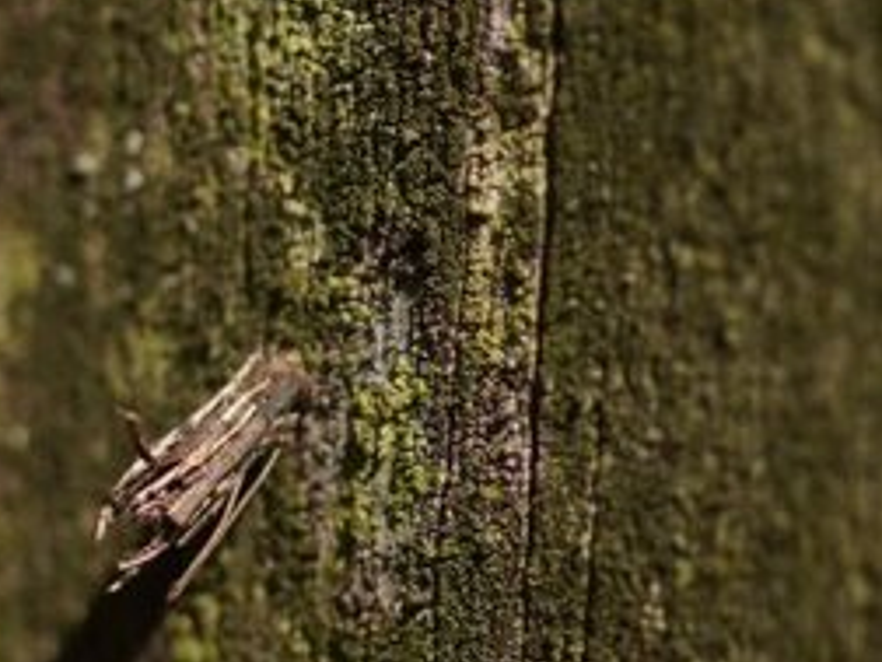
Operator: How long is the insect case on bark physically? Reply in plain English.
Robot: The physical length of the insect case on bark comes to roughly 1.1 centimeters.
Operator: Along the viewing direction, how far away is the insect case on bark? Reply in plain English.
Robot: In this image, the depth of the insect case on bark is roughly 10.7 centimeters.
